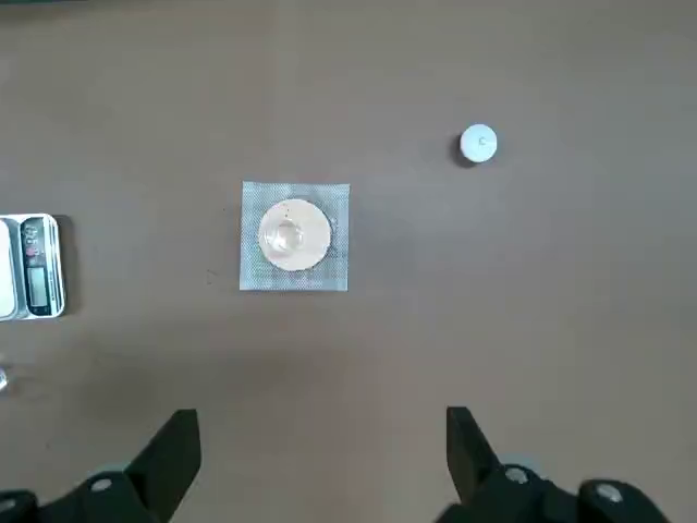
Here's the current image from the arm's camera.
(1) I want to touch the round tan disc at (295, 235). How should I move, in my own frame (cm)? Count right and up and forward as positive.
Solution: [-6, 5, 34]
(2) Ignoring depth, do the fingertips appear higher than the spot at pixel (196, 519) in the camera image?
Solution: yes
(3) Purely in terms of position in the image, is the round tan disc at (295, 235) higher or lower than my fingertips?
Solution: higher
